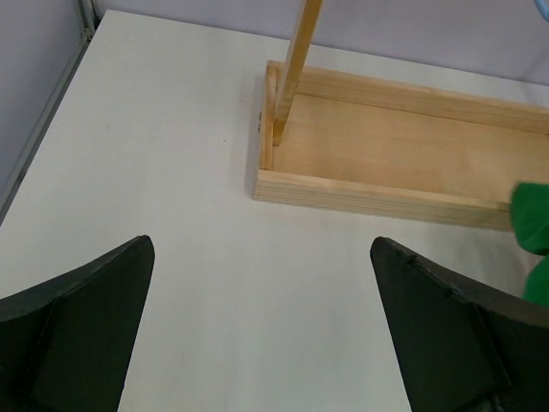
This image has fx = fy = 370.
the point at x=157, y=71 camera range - 24.0 in.
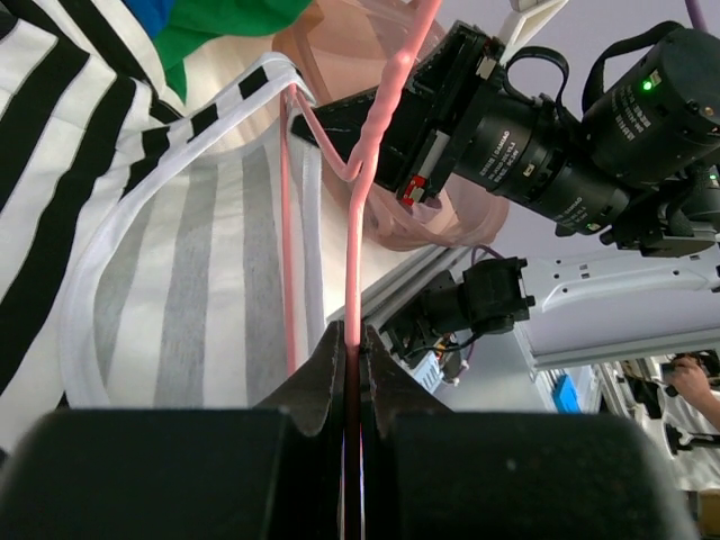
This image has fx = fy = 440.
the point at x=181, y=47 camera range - 14.9 in.
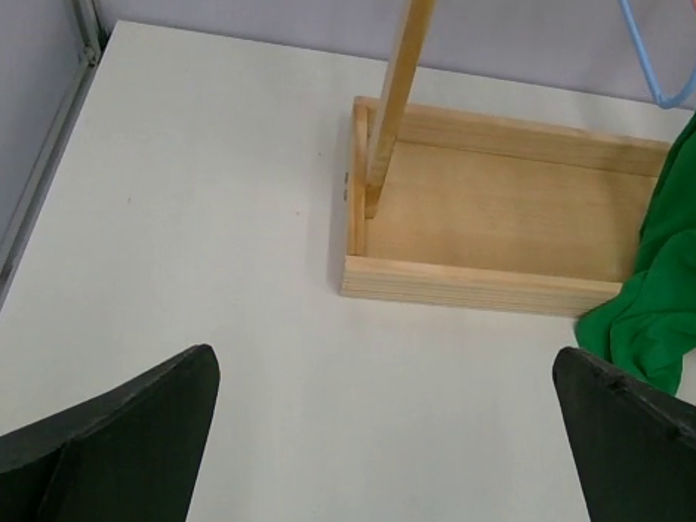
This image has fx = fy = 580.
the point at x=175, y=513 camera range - 4.8 in.
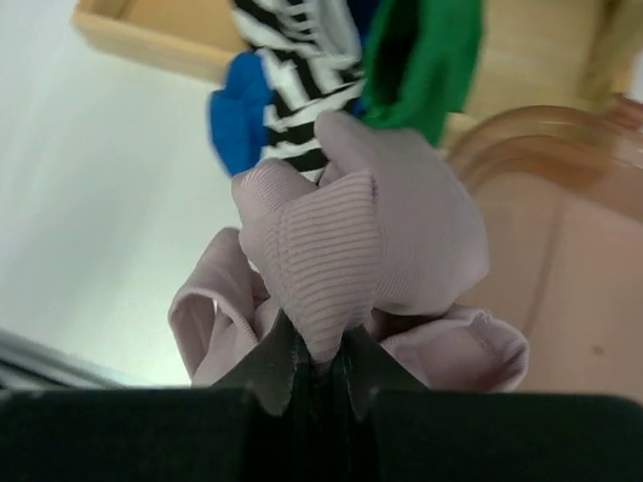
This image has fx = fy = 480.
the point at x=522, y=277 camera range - 18.1 in.
